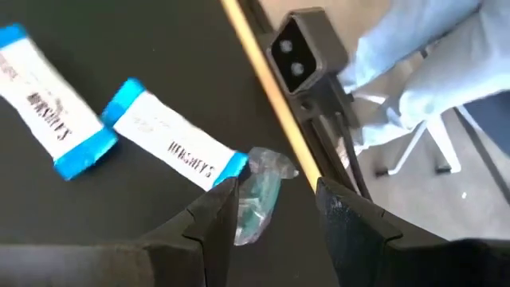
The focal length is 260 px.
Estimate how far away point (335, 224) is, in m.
0.086
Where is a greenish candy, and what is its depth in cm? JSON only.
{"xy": [256, 198], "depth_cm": 15.9}
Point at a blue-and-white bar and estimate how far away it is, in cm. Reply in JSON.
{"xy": [177, 147], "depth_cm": 15.9}
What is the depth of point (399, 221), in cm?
6.8
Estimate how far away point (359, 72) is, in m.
0.928
